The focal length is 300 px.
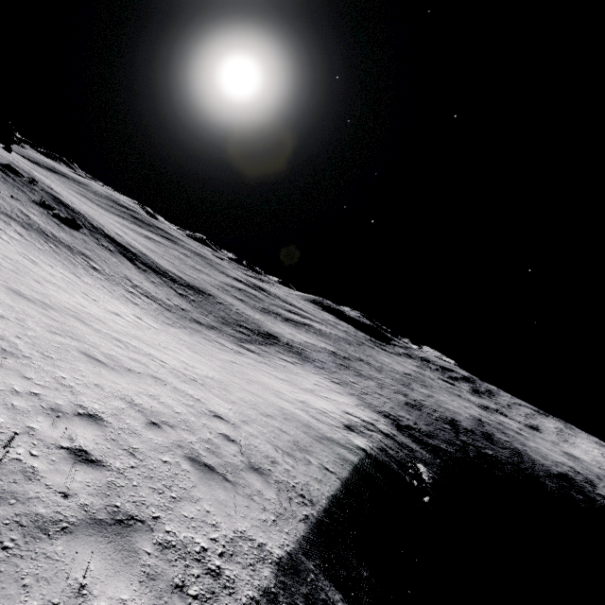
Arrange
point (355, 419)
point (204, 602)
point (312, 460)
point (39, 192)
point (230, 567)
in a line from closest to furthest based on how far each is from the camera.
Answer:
point (204, 602)
point (230, 567)
point (312, 460)
point (355, 419)
point (39, 192)

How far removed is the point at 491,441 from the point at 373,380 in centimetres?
2057

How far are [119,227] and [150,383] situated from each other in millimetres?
65574

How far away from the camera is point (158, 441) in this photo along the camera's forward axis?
18.9 ft

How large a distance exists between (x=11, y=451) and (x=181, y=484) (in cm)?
242

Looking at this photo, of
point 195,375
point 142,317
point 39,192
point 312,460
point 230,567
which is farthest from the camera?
point 39,192

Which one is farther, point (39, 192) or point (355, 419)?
point (39, 192)

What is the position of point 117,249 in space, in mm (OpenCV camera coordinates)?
(-23712, -6853, 38812)

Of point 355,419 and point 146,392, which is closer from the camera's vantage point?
point 146,392

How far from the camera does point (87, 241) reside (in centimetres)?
3266

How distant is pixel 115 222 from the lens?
7019 cm

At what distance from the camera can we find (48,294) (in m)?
11.7

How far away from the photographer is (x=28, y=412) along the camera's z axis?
431 cm

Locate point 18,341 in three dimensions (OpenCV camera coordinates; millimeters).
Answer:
(-5755, 795, 6129)

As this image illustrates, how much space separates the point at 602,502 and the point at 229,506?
65.7 metres

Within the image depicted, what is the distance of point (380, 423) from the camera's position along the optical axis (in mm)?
29703

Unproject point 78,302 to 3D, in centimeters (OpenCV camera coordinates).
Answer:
(-1009, 2, 1365)

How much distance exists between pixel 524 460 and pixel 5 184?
74502 mm

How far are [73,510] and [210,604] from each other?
6.22 feet

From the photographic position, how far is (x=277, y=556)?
5020mm

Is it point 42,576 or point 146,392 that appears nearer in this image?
point 42,576

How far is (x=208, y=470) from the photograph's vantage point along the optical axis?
6016 mm

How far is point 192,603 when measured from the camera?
3.35 m
